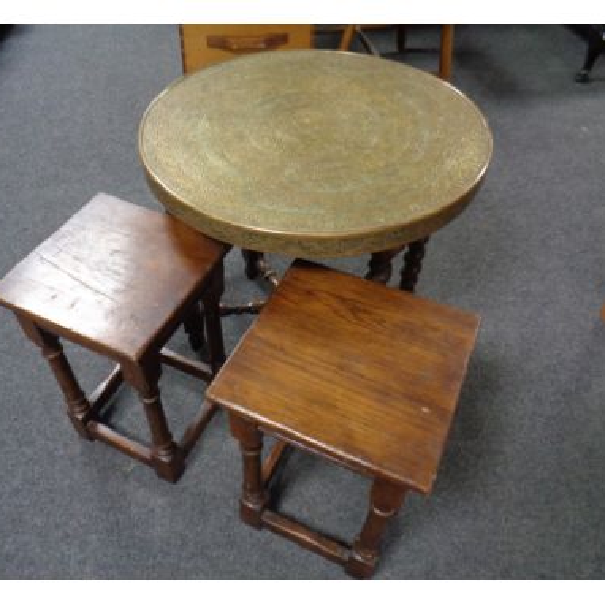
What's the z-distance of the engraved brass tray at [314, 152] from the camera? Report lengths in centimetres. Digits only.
111.1
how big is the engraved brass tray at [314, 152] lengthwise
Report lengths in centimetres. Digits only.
52.8
